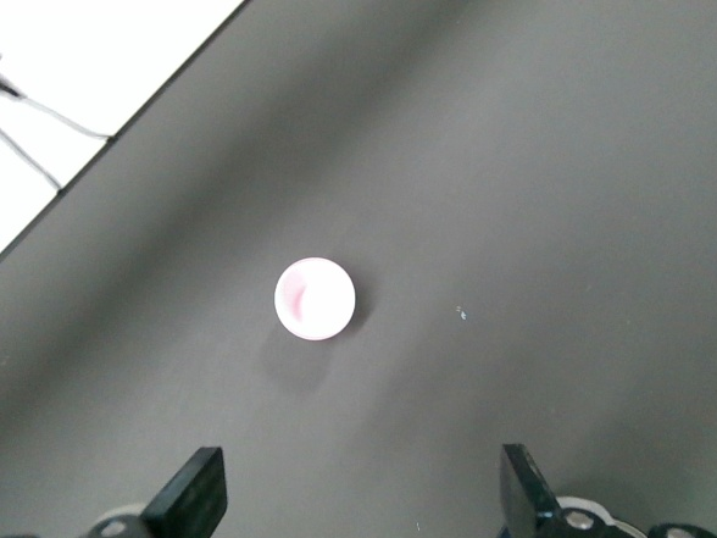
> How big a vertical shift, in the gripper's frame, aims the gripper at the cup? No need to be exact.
32 millimeters up
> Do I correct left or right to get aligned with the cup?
left
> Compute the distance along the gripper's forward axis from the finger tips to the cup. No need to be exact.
~325 millimeters
